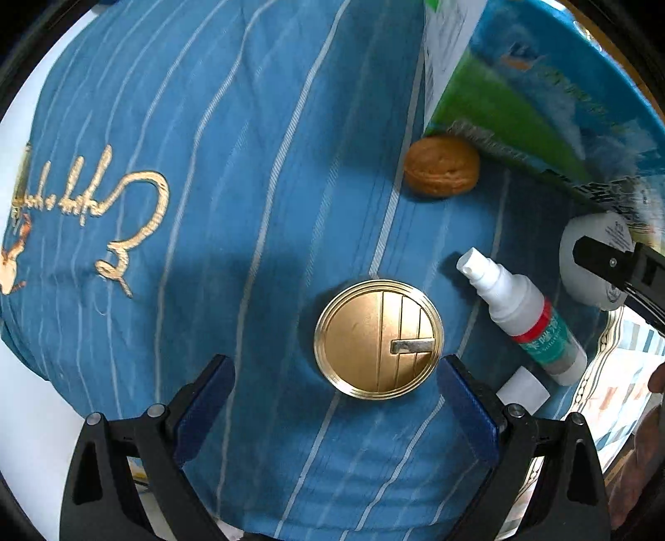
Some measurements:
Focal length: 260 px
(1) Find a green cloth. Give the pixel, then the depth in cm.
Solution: There isn't a green cloth in this view.
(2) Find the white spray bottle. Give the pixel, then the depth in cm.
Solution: (524, 316), 10.1 centimetres
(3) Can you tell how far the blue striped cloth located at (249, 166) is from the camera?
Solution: 12.2 centimetres.
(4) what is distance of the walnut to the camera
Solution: The walnut sits about 10.1 centimetres away.
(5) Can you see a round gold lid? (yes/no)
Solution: yes
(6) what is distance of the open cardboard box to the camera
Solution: I can't answer that: there isn't an open cardboard box in the photo.
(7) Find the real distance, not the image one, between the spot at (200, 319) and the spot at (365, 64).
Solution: Looks like 18.2 centimetres.
